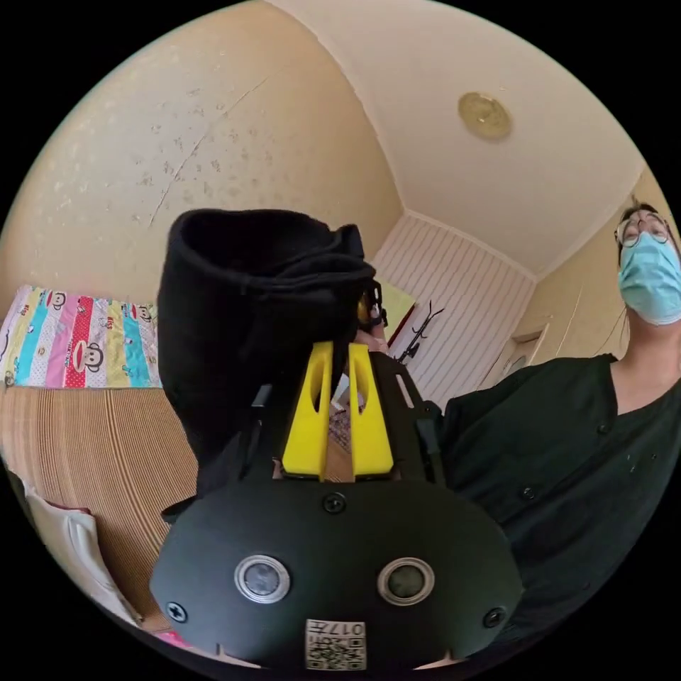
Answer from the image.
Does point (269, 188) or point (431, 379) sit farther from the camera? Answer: point (431, 379)
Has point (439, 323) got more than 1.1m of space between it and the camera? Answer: yep
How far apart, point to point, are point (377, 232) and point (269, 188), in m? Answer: around 1.92m
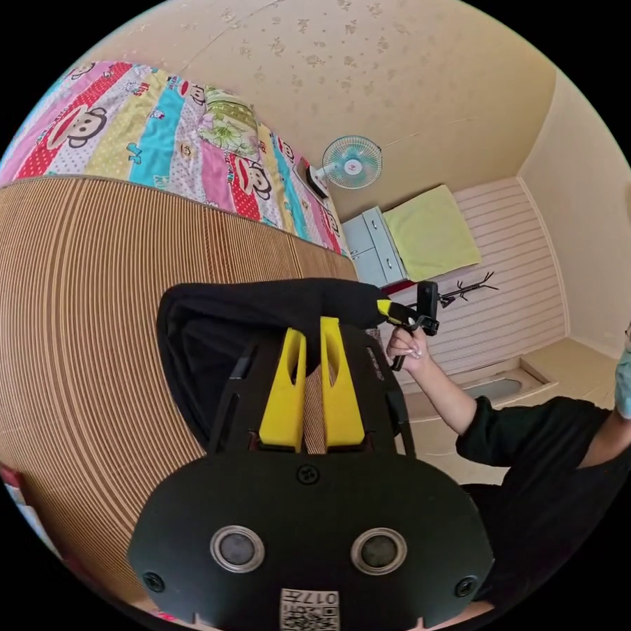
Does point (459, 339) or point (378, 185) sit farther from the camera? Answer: point (459, 339)
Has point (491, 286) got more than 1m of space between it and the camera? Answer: yep
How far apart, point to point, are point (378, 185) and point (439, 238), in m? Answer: around 0.99m
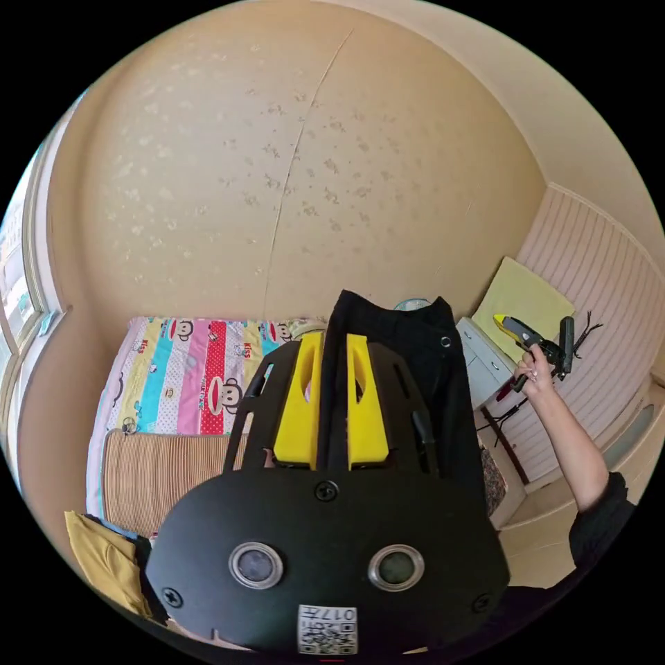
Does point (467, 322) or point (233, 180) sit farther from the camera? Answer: point (467, 322)
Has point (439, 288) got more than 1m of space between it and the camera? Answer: yep
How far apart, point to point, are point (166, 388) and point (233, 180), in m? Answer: around 1.25m
